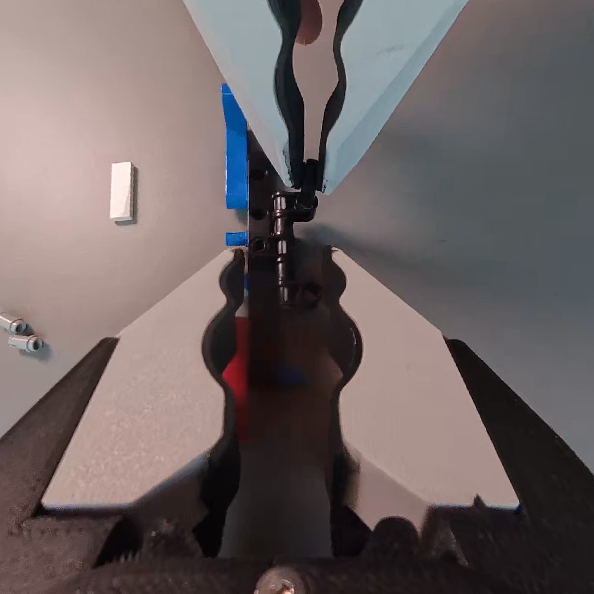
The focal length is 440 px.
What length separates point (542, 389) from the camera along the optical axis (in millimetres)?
140

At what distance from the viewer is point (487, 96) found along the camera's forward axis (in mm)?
171

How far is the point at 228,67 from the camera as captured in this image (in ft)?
0.35

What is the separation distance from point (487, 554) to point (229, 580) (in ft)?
0.11

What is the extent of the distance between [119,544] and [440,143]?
0.16 m

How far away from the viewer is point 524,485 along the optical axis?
0.222 feet

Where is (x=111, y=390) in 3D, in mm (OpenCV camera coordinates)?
(-35, 17, 81)

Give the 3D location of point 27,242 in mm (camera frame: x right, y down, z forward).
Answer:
(-105, -21, 167)

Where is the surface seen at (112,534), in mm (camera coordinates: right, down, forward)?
(-25, 32, 59)

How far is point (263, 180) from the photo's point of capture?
0.16 m

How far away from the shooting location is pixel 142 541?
6.5cm

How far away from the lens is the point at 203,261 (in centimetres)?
16.0

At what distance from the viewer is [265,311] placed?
0.497 ft

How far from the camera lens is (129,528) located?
0.06 m
